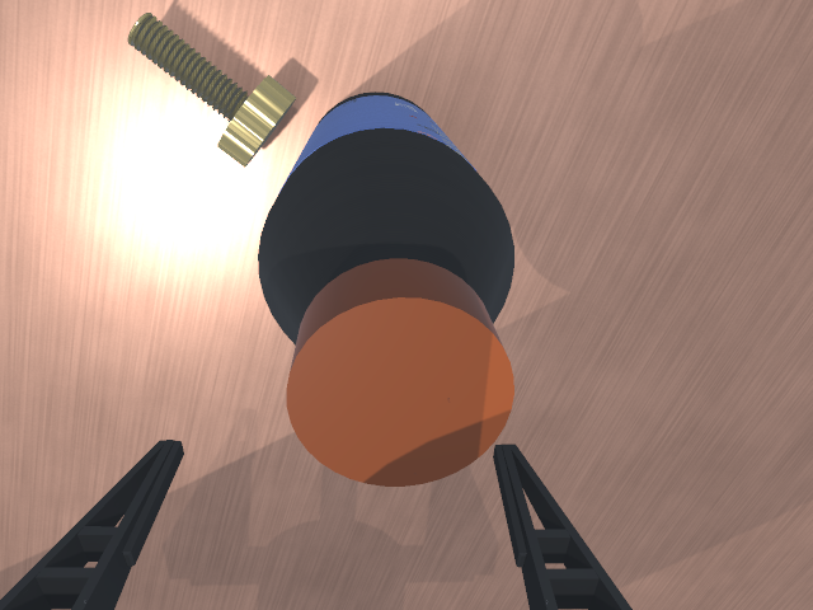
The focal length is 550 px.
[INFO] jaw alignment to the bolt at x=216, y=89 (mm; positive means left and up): 42, 69
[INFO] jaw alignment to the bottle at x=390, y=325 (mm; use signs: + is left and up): -13, 61
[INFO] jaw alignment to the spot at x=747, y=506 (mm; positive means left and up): -204, -148
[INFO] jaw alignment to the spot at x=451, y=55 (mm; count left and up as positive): -34, 76
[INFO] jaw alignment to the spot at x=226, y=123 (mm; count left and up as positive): 45, 55
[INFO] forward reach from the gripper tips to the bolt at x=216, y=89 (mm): 86
